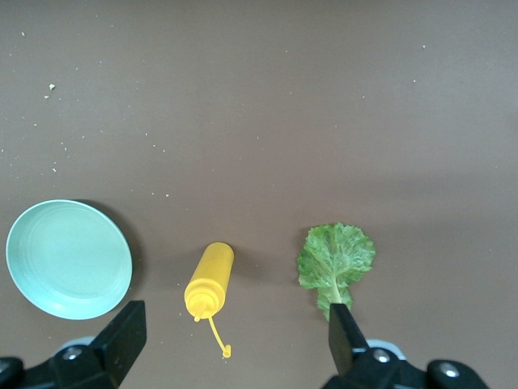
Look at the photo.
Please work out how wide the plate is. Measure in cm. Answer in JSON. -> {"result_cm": 19.7}
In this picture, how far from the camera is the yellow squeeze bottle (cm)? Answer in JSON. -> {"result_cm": 34.9}
